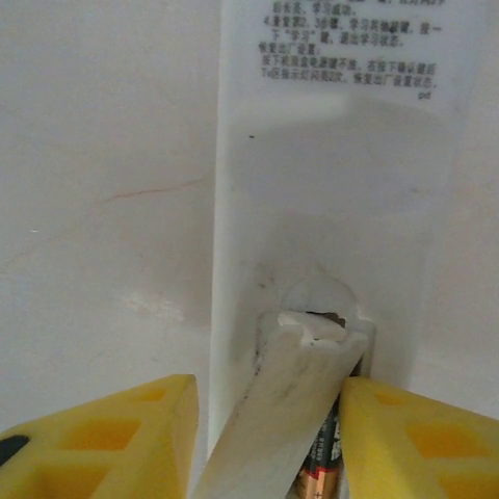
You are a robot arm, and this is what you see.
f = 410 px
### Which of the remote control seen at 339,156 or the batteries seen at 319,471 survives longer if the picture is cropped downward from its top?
the batteries

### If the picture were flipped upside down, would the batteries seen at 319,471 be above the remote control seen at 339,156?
yes

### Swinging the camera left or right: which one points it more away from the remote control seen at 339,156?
left

